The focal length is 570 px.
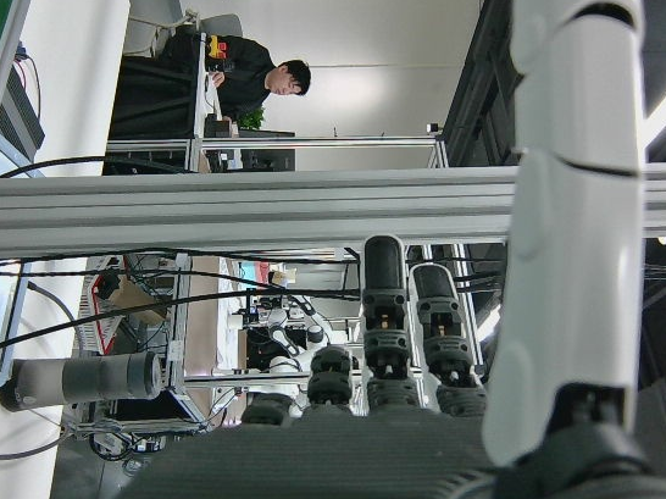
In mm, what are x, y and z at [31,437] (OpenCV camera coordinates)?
(-496, 309, 920)

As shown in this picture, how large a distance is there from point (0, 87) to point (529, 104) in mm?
373

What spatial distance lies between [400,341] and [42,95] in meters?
0.948

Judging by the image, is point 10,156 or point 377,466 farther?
point 10,156

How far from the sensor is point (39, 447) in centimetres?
95.2

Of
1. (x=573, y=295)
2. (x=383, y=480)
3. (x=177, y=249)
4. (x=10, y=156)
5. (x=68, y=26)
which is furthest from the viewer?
(x=68, y=26)

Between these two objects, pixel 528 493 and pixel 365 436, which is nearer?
pixel 528 493

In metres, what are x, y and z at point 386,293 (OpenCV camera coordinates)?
(0.020, 0.017, 0.218)

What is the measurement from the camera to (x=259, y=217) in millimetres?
458

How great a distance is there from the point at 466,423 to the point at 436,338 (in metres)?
0.116

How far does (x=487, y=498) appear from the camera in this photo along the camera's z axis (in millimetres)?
77

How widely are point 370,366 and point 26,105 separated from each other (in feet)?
2.622

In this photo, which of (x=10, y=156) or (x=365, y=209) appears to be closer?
(x=365, y=209)

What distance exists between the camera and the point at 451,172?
48.2cm

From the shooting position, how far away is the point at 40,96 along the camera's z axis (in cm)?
93.9

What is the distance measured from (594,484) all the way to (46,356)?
1.076m

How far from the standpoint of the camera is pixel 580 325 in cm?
6.7

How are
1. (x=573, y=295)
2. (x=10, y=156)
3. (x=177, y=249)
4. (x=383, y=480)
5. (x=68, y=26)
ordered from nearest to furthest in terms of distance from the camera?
(x=573, y=295) < (x=383, y=480) < (x=177, y=249) < (x=10, y=156) < (x=68, y=26)

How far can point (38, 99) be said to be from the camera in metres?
0.929

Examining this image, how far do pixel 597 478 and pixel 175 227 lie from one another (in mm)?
417

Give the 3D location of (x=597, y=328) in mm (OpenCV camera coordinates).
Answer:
(33, 10, 70)

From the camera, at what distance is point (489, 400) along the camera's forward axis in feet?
0.277

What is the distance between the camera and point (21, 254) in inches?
17.59
